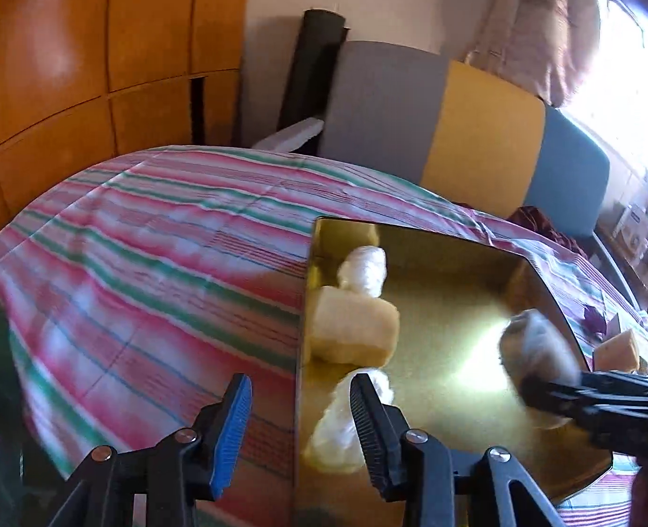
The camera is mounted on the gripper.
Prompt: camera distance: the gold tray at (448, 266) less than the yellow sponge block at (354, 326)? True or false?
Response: False.

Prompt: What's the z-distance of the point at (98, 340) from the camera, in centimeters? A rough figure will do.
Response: Around 19 cm.

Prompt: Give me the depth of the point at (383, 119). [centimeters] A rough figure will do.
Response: 87 cm, roughly.

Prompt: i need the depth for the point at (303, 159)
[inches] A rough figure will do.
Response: 20 in.

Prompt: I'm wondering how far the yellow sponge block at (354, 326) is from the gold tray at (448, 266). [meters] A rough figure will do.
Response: I'd say 0.17 m.

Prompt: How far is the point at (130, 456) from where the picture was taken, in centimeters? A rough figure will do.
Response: Estimated at 6 cm.

